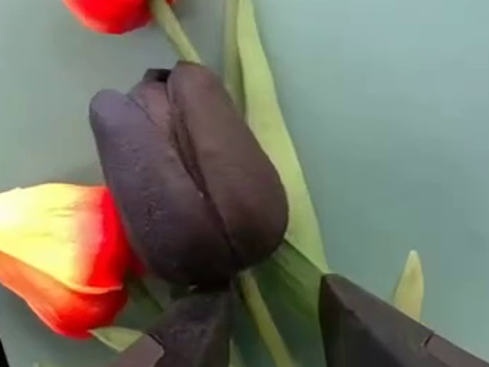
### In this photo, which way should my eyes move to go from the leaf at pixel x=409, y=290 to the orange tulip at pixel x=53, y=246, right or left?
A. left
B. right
A

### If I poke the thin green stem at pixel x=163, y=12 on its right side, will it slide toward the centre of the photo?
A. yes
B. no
B

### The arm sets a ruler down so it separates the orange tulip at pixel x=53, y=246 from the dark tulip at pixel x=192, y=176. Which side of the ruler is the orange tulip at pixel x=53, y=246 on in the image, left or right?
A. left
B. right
A

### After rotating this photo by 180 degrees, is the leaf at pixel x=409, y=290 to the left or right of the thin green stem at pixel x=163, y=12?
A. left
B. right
A

